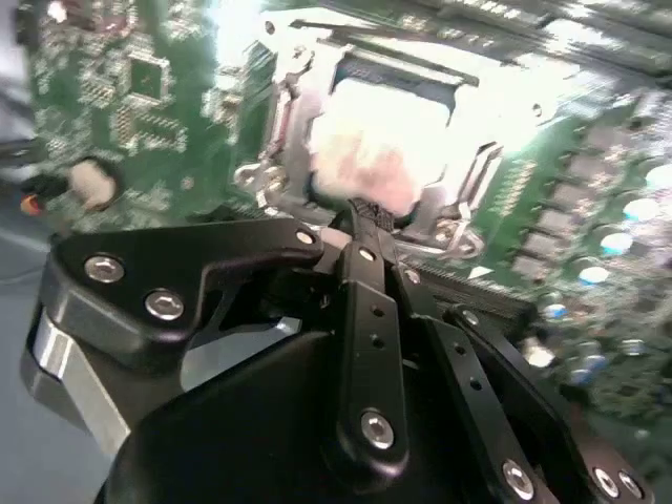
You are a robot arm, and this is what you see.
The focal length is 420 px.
depth from camera for the silvery cover at (281, 126)
(in mm)

~160 mm

depth from camera for the green board at (138, 95)
(in mm)

~167 mm

depth from camera for the surface at (511, 113)
(in mm)

~135 mm

depth from camera for the chip at (378, 142)
(in mm)

~147 mm

depth from camera for the black linkage bars at (362, 348)
(in mm)

~78 mm

depth from camera for the surface at (328, 151)
(in mm)

~154 mm

distance from the silvery cover at (281, 126) to the black linkage bars at (362, 348)? (in mm)

~108 mm

What is the distance between the chip at (378, 142) and the surface at (549, 286), measured point to point? (in mm)

~92 mm

